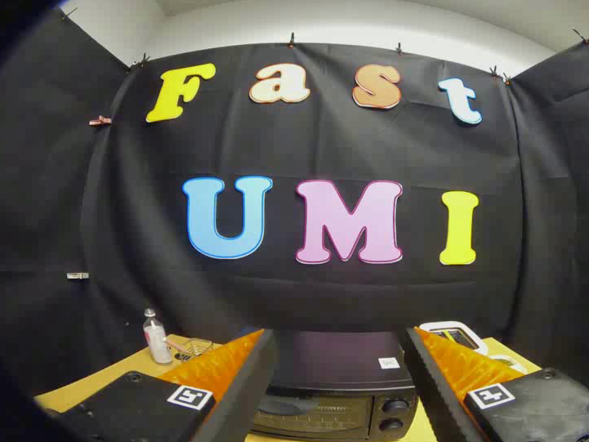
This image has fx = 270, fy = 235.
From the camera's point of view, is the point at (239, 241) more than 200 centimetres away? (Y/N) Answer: N.
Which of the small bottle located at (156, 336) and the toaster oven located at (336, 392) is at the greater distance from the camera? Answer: The small bottle.
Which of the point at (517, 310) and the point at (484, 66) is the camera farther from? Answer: The point at (484, 66).
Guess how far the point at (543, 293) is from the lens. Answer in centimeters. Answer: 67.0 centimetres.
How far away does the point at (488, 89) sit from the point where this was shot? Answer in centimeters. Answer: 88.6 centimetres.
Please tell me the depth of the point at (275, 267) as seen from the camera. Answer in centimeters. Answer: 85.9 centimetres.
